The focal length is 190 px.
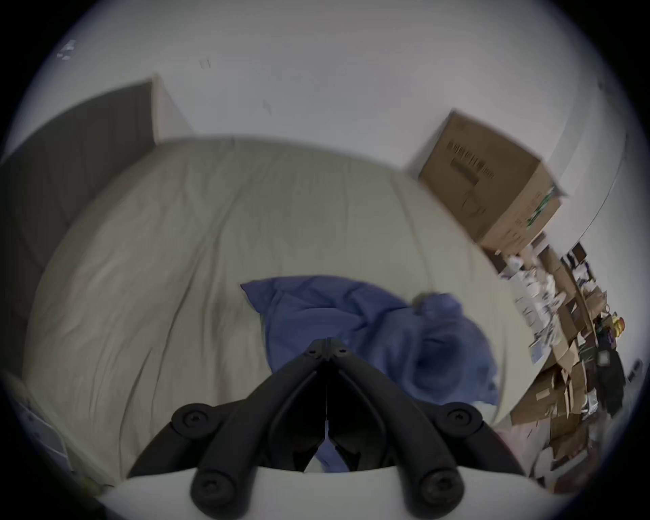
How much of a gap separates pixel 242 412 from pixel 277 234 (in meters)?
0.338

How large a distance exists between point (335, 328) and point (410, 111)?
1.070 meters

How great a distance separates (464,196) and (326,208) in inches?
28.03

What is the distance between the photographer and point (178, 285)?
0.788 ft

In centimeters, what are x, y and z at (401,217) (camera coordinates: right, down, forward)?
(23.6, -13.5, 55.6)

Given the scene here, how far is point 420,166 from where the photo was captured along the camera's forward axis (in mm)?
1007

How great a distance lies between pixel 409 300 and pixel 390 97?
3.077 ft

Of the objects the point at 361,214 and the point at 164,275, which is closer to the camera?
the point at 164,275

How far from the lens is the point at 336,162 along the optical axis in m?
0.677

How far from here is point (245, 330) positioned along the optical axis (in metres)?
0.238

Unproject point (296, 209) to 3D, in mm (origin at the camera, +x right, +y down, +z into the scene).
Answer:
(-65, -118, 427)

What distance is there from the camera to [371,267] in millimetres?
380

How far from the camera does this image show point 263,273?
0.988 ft

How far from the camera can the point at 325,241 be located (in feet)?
1.275

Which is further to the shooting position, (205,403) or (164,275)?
(164,275)

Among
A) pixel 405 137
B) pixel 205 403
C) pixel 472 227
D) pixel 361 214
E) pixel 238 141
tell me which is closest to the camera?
pixel 205 403

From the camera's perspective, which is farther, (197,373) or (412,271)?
(412,271)

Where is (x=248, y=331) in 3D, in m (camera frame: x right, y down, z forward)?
(-0.105, 0.097, 0.238)

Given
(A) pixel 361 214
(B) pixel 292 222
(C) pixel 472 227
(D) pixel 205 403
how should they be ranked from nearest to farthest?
(D) pixel 205 403
(B) pixel 292 222
(A) pixel 361 214
(C) pixel 472 227

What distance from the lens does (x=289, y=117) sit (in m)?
0.728

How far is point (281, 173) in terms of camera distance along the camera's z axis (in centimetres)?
51.0

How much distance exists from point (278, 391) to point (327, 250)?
0.320 meters

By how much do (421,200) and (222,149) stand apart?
79.3 centimetres
